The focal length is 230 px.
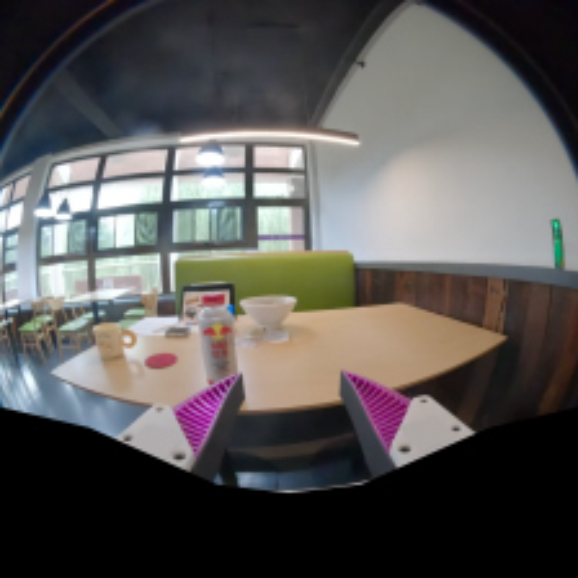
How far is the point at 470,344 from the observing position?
49.4 centimetres

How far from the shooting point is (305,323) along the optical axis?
2.859ft

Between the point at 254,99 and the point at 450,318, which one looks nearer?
the point at 450,318

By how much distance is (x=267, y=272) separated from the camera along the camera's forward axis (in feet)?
5.198

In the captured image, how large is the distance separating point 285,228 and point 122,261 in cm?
271.4

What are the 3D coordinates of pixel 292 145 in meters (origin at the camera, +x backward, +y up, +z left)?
(-3.243, 2.380, -0.041)

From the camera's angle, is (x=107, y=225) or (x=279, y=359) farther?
(x=107, y=225)

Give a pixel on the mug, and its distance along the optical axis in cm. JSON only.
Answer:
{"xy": [112, 336], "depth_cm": 47.6}

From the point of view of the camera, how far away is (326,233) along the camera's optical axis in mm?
3006

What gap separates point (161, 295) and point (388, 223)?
3051 millimetres

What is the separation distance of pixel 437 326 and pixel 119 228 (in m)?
3.992

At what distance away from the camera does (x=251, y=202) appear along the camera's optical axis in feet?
10.804

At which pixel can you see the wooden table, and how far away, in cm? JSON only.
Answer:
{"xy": [323, 362], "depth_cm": 52.9}

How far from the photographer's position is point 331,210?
2730 mm

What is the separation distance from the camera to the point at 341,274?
1.667 meters

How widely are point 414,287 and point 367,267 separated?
1.677 ft

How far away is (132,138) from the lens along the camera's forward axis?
220.7cm

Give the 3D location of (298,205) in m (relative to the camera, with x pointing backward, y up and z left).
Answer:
(-3.484, 1.336, -0.123)
